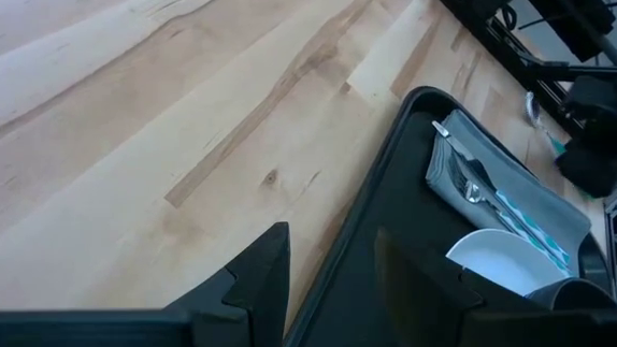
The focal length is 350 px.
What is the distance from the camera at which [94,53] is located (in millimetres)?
246

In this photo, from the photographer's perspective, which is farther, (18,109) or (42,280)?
(18,109)

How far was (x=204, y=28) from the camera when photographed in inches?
12.01

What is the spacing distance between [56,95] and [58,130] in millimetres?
26

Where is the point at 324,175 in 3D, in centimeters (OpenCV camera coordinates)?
(1.3, 0.2, 30.5)

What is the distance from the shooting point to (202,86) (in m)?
0.280

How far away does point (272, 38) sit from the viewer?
343mm

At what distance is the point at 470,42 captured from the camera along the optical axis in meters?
0.566

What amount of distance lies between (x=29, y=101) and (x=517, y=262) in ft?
1.473

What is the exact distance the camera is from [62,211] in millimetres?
198

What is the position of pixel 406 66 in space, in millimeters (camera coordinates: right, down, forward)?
(124, -136, 444)

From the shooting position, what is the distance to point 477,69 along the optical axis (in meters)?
0.539

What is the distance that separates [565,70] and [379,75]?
1.204 feet

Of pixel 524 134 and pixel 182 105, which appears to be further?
pixel 524 134

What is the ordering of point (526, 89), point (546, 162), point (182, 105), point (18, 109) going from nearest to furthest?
1. point (18, 109)
2. point (182, 105)
3. point (546, 162)
4. point (526, 89)

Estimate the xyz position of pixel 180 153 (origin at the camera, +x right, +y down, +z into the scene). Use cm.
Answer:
(-9.2, -1.5, 24.8)

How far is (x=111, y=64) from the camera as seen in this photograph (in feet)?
0.817

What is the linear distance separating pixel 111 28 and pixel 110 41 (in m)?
0.013

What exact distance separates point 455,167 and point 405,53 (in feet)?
0.553

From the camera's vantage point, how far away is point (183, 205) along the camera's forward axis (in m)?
0.235

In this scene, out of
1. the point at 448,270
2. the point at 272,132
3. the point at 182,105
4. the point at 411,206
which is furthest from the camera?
the point at 411,206

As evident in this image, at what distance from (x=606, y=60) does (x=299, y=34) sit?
78.1 centimetres

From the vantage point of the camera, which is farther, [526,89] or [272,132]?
[526,89]
